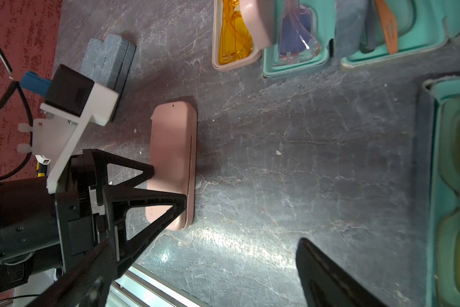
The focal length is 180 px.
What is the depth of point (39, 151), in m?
0.160
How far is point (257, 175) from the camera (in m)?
0.220
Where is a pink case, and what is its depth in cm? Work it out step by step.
Pixel: (174, 117)
Edge pixels: (152, 164), (195, 166)
Apparent size = √((195 - 152)² + (166 - 164)²) = 43 px
True size ≈ 6.5 cm
Depth = focal length × true size / apparent size = 180 × 6.5 / 43 = 27.2 cm
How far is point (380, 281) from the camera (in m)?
0.156
